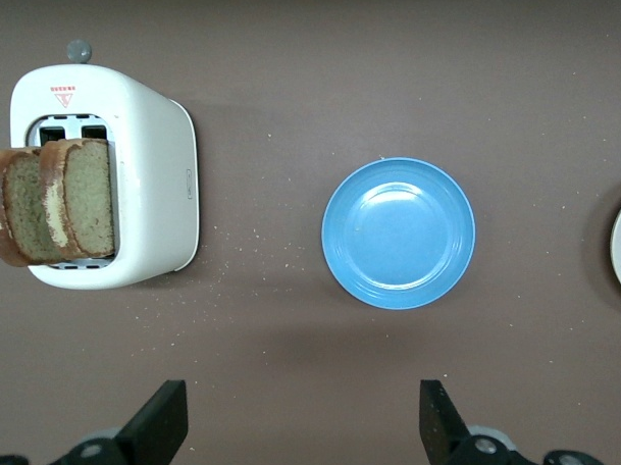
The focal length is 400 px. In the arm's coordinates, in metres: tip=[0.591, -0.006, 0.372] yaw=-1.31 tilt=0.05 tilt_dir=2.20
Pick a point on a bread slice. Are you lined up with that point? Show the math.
Bread slice: pixel (75, 186)
Going straight down, the gripper lands at: (334, 257)
Gap right in the picture ~ -0.206 m
Gap up in the picture ~ 0.094 m
Picture right, in the arm's axes = (cos(yaw), sin(yaw)) = (cos(-1.31), sin(-1.31)) = (0.258, -0.966)
Picture up, in the arm's axes = (-sin(yaw), cos(yaw)) = (0.966, 0.258)
Move = gap right * picture right + gap up * picture up = -0.206 * (0.258, -0.966) + 0.094 * (0.966, 0.258) = (0.038, 0.223) m
Target = tip + move = (0.591, -0.006) + (0.038, 0.223) = (0.629, 0.217) m
Distance to move = sqrt(0.038**2 + 0.223**2) = 0.226 m
Lined up (within 0.02 m)? 0.226 >= 0.02, so no
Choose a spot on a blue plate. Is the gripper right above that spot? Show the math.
Blue plate: pixel (398, 226)
Going straight down, the gripper lands at: (334, 257)
Gap right in the picture ~ 0.086 m
Gap up in the picture ~ 0.038 m
Picture right, in the arm's axes = (cos(yaw), sin(yaw)) = (cos(-1.31), sin(-1.31)) = (0.258, -0.966)
Picture up, in the arm's axes = (-sin(yaw), cos(yaw)) = (0.966, 0.258)
Move = gap right * picture right + gap up * picture up = 0.086 * (0.258, -0.966) + 0.038 * (0.966, 0.258) = (0.059, -0.073) m
Target = tip + move = (0.591, -0.006) + (0.059, -0.073) = (0.650, -0.079) m
Distance to move = sqrt(0.059**2 + (-0.073)**2) = 0.094 m
Lined up (within 0.02 m)? 0.094 >= 0.02, so no
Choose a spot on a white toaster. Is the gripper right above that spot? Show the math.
White toaster: pixel (62, 101)
Going straight down, the gripper lands at: (334, 257)
Gap right in the picture ~ -0.251 m
Gap up in the picture ~ 0.177 m
Picture right, in the arm's axes = (cos(yaw), sin(yaw)) = (cos(-1.31), sin(-1.31)) = (0.258, -0.966)
Picture up, in the arm's axes = (-sin(yaw), cos(yaw)) = (0.966, 0.258)
Move = gap right * picture right + gap up * picture up = -0.251 * (0.258, -0.966) + 0.177 * (0.966, 0.258) = (0.106, 0.288) m
Target = tip + move = (0.591, -0.006) + (0.106, 0.288) = (0.697, 0.282) m
Distance to move = sqrt(0.106**2 + 0.288**2) = 0.307 m
Lined up (within 0.02 m)? 0.307 >= 0.02, so no
